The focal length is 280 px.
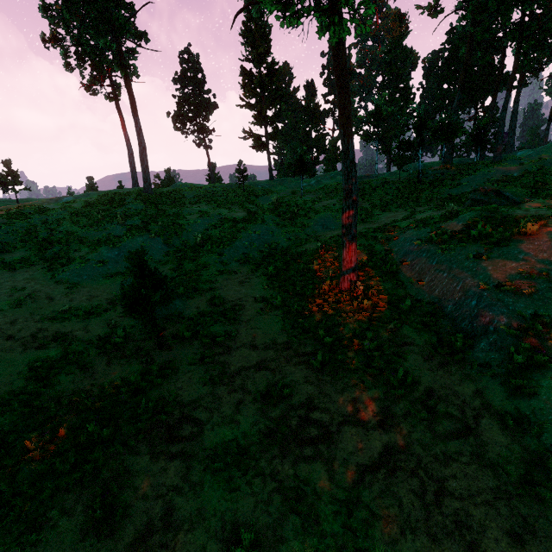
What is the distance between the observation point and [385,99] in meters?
55.6

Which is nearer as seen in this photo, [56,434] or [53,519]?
[53,519]

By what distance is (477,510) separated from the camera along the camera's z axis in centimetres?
469

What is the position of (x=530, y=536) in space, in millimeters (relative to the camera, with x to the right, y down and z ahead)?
(3979, 4073, 4309)

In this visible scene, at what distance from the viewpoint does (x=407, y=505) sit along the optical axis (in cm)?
488

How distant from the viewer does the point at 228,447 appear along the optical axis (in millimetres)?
6188

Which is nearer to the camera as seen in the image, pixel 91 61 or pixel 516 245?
pixel 516 245

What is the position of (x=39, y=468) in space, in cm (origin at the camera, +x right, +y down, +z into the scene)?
(-493, 401, 575)

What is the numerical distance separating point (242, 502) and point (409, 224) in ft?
50.0

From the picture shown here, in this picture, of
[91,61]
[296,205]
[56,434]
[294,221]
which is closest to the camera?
[56,434]

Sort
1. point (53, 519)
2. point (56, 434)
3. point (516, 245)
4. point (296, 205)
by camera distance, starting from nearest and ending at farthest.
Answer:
point (53, 519) < point (56, 434) < point (516, 245) < point (296, 205)

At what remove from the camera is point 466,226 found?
38.4 feet

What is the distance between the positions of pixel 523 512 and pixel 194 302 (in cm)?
1191

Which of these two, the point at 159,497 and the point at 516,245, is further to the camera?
the point at 516,245

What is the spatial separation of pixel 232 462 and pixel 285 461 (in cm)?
111

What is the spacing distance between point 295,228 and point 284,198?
761cm

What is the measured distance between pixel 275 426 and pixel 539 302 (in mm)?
8067

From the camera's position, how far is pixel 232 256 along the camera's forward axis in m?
17.6

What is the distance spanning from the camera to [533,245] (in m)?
9.06

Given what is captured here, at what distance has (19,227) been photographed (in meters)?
21.9

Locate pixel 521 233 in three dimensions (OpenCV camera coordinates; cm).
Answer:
(848, -148, 954)

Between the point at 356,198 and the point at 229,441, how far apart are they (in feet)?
29.9

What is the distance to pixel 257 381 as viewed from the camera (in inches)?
316
